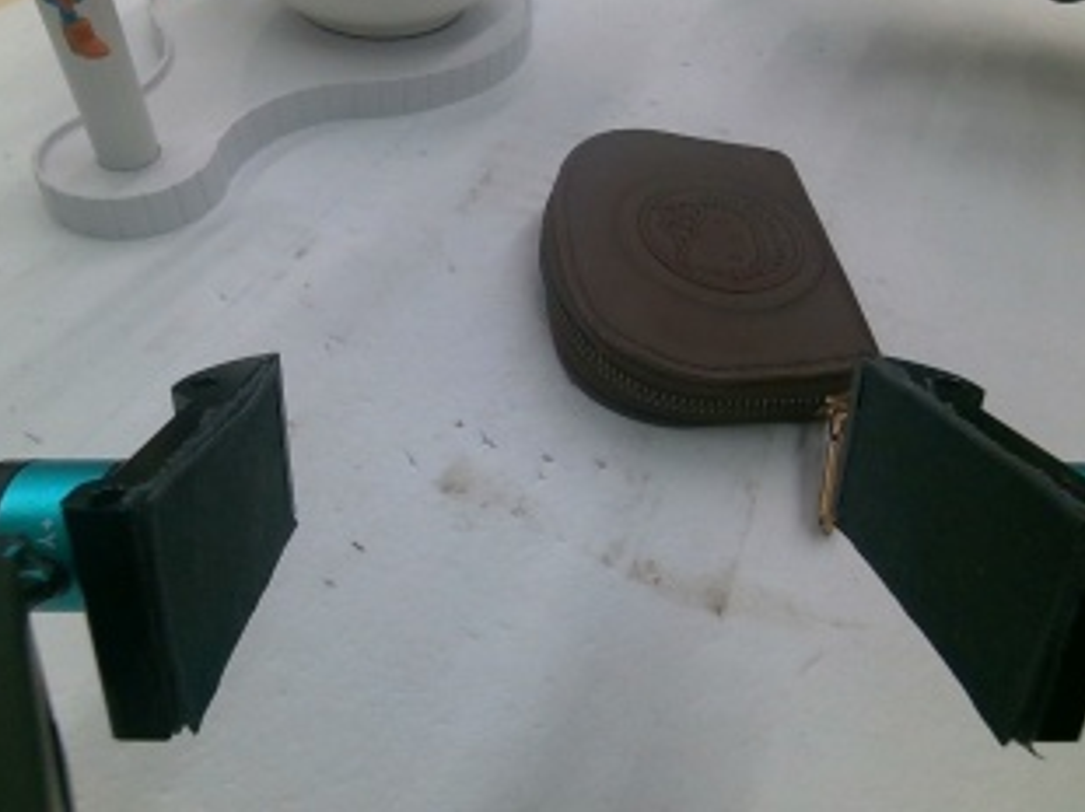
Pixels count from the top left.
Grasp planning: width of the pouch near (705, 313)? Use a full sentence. The real-world width of the pouch near (705, 313) is close to 86 millimetres.
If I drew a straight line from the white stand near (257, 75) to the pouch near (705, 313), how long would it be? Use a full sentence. The direct distance between the white stand near (257, 75) and the pouch near (705, 313) works out to 195 millimetres.
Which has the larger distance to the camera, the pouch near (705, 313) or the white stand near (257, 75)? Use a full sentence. As for the pouch near (705, 313) and the white stand near (257, 75), the farther away is the white stand.
